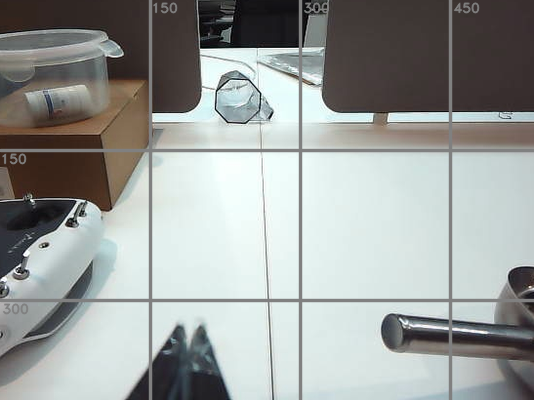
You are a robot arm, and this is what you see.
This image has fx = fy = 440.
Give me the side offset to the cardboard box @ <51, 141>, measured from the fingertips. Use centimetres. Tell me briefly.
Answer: Around 18.6 cm left.
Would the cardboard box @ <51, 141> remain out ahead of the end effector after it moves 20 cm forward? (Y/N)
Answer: Y
